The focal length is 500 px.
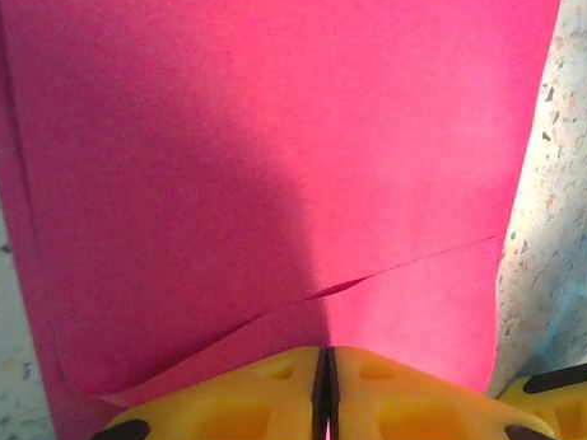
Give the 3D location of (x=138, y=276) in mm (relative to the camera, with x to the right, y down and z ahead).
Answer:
(-21, 7, 68)

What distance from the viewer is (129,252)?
0.066 m

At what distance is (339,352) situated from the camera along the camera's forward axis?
0.085 meters

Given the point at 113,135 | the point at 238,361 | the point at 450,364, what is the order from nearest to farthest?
the point at 113,135 < the point at 238,361 < the point at 450,364

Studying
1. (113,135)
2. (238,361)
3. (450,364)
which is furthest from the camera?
(450,364)

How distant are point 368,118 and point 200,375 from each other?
49 mm

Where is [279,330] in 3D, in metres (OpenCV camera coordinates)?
(-0.002, 0.018, 0.085)

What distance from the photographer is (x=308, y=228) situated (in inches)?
3.21

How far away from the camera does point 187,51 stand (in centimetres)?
6.1

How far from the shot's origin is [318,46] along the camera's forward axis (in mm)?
70

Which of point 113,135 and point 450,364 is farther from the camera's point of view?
point 450,364

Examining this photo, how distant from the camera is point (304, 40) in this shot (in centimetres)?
6.9

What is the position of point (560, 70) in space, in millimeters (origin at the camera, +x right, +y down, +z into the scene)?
(61, -34, 108)

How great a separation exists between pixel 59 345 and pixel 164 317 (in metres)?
0.014

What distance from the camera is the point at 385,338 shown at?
10.2 centimetres

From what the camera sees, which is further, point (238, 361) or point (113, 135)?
point (238, 361)

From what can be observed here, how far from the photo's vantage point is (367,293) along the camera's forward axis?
95 mm

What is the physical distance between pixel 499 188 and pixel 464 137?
2.0 cm

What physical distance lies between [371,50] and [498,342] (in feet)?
0.310

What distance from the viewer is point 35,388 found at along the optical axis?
0.218ft

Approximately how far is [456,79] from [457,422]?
2.25 inches

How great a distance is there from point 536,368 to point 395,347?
7.6 cm

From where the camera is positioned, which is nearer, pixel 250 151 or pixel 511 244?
pixel 250 151
